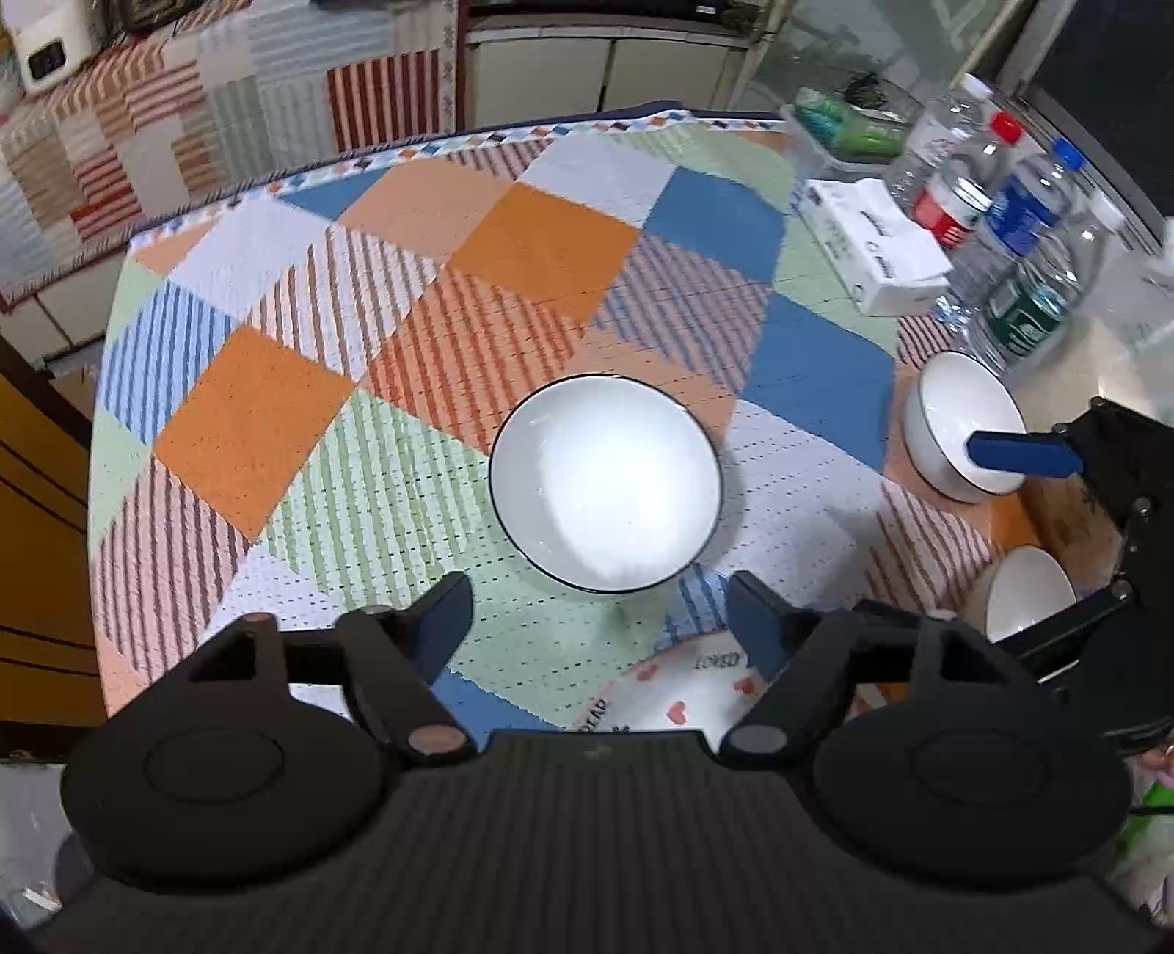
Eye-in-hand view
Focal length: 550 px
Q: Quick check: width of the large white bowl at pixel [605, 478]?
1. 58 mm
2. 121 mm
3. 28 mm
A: 2. 121 mm
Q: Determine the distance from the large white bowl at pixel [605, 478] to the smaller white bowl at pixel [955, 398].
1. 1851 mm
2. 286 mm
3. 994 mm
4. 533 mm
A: 2. 286 mm
